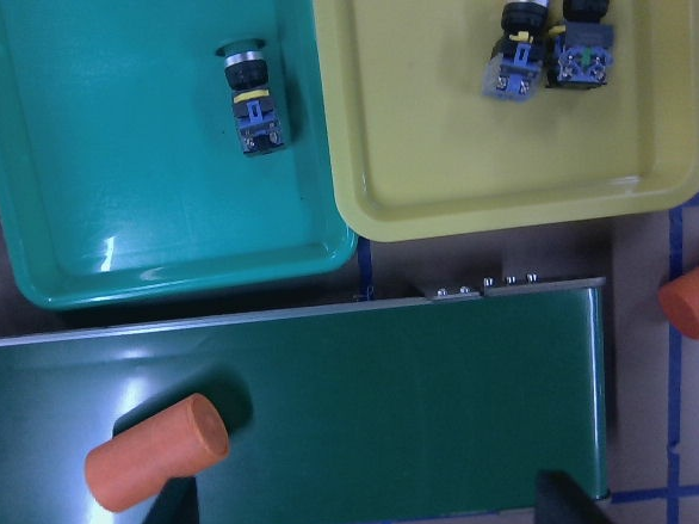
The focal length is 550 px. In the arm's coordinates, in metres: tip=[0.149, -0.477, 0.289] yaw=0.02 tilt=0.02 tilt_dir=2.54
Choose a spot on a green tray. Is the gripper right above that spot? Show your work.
Green tray: pixel (130, 193)
Going straight down, the gripper lands at: (346, 341)
Offset right in the picture ≈ -0.162 m
Offset up in the picture ≈ 0.105 m
Picture right, in the arm's axes = (cos(yaw), sin(yaw)) = (cos(0.02), sin(0.02)) = (1.000, 0.020)
Picture up, in the arm's axes = (-sin(yaw), cos(yaw)) = (-0.020, 1.000)
Move = offset right × picture right + offset up × picture up = -0.162 × (1.000, 0.020) + 0.105 × (-0.020, 1.000) = (-0.164, 0.102) m
New position = tip + move = (0.149, -0.477) + (-0.164, 0.102) = (-0.015, -0.375) m
Distance to move = √((-0.164)² + 0.102²) = 0.193 m
Lined up (within 0.02 m)? 0.193 ≥ 0.02, so no
